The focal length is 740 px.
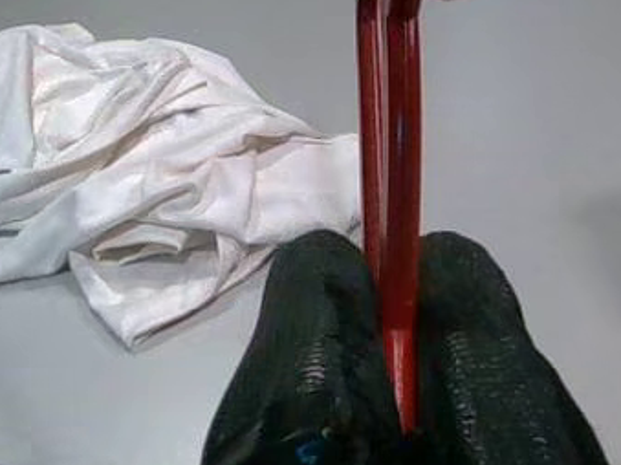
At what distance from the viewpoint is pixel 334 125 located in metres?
0.406

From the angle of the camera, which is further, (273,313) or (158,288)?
(158,288)

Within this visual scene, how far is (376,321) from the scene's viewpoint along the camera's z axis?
74 mm

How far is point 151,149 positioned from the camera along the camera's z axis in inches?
13.04

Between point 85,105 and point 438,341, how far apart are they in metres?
0.324

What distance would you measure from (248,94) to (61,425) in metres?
0.209

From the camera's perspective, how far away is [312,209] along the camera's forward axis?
0.991 feet

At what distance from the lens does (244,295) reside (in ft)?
0.934

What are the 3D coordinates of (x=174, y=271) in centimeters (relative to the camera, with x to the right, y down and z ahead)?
(-5.3, 1.5, 29.0)

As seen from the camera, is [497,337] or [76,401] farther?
[76,401]

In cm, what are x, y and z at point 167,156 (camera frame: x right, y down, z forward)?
(-6.2, -3.3, 32.0)

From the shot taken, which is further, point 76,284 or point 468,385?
point 76,284

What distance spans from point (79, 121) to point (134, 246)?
88 millimetres

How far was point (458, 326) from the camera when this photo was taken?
0.235 feet

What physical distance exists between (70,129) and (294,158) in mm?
108

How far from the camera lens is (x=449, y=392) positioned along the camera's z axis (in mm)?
66

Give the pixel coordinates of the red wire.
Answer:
(380, 92)

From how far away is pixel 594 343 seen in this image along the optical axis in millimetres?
247
